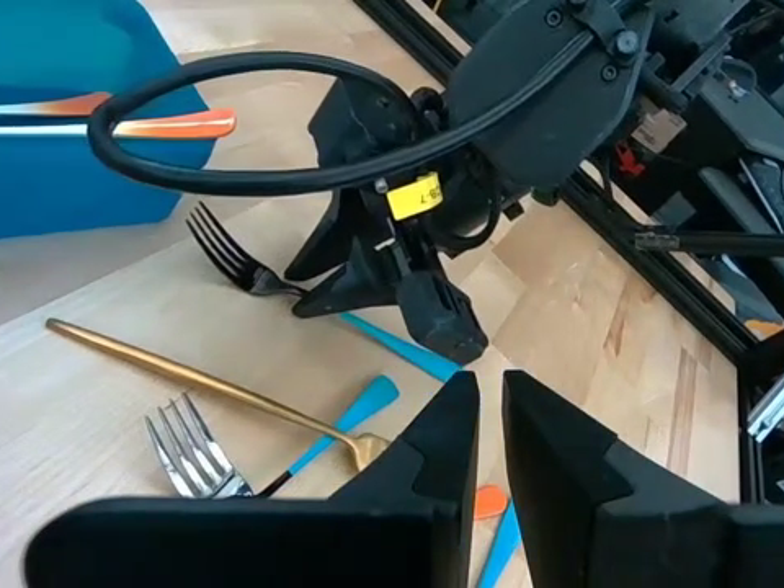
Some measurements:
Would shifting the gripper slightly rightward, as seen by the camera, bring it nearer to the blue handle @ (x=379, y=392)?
no
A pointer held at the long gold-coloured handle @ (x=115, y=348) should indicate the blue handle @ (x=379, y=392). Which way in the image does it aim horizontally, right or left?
right
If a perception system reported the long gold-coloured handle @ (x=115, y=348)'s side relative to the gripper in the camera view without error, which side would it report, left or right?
left
